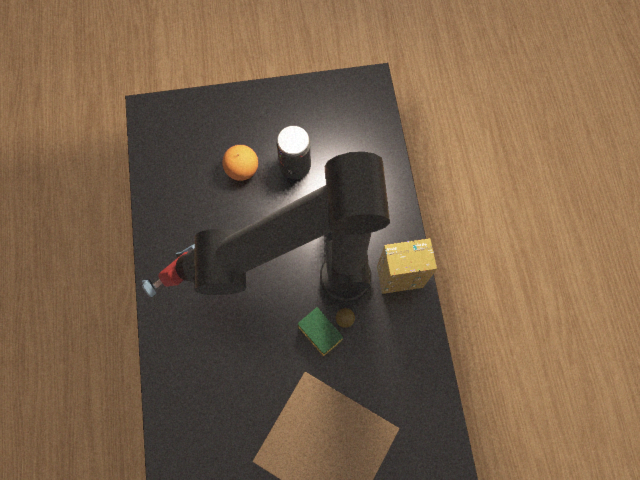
In this image, is the sponge at pixel (320, 331) narrower than 10 cm? Write 1 for yes and 0 for no.
1
Can you measure the box at pixel (325, 437) to the ball at pixel (345, 317)?
Approximately 25 cm
So how long's the sponge at pixel (320, 331)?
Approximately 9 cm
